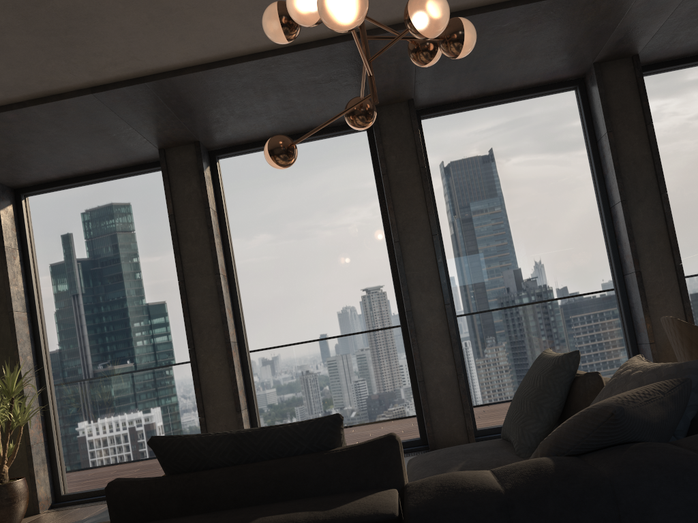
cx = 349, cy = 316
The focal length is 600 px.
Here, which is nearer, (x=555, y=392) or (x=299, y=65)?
(x=555, y=392)

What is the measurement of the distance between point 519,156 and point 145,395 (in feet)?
13.3

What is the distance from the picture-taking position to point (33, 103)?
4.23 meters

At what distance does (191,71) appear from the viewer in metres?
4.14

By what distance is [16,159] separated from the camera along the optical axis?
5074 mm

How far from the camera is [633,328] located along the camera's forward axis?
5.19 m

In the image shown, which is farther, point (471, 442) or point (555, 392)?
point (471, 442)

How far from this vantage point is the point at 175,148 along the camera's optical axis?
17.6ft

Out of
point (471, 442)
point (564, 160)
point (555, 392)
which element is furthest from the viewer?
point (564, 160)

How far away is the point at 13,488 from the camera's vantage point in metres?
4.70

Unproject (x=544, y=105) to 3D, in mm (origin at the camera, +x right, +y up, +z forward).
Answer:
(1755, 1889, 5392)

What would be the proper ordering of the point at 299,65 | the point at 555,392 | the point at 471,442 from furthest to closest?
the point at 471,442 > the point at 299,65 > the point at 555,392

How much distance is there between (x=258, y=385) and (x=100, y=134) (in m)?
2.48

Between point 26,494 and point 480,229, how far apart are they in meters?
4.39

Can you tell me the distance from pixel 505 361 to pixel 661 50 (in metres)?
2.93

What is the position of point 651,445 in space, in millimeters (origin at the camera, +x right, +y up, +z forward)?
(670, -285, 1333)

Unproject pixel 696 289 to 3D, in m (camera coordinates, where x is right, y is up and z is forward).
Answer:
(3.00, 0.23, 5.20)

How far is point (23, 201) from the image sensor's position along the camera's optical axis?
225 inches

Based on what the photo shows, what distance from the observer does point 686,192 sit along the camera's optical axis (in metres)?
5.25

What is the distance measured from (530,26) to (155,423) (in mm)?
4502

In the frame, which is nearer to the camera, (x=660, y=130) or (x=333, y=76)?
(x=333, y=76)

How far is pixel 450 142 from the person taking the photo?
5445mm

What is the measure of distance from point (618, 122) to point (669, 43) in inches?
28.6
